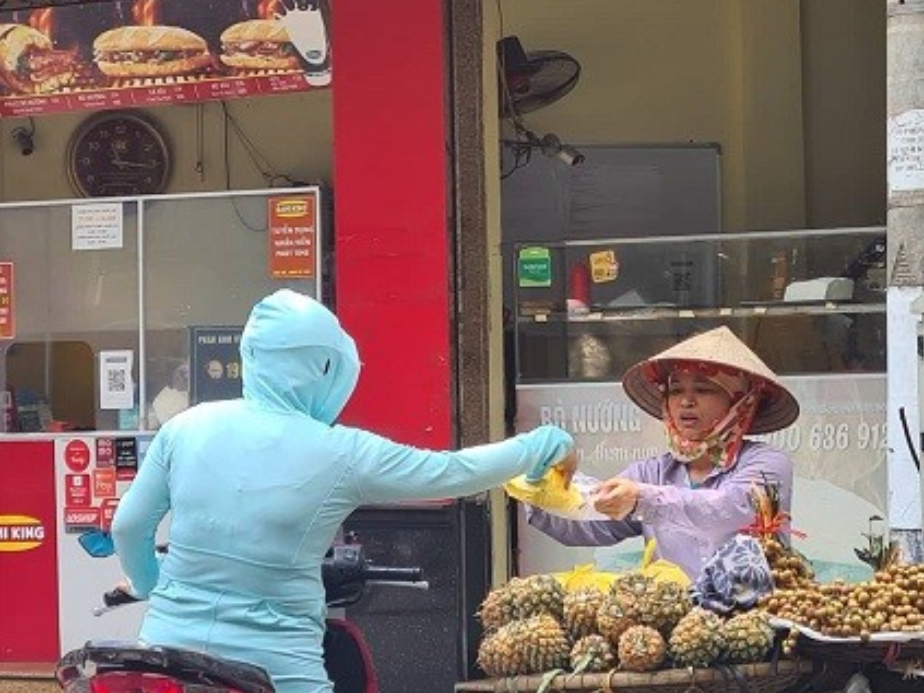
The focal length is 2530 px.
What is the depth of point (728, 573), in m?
5.30
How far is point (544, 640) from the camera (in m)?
5.33
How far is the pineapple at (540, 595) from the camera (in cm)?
548.0
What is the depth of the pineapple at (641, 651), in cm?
520.9
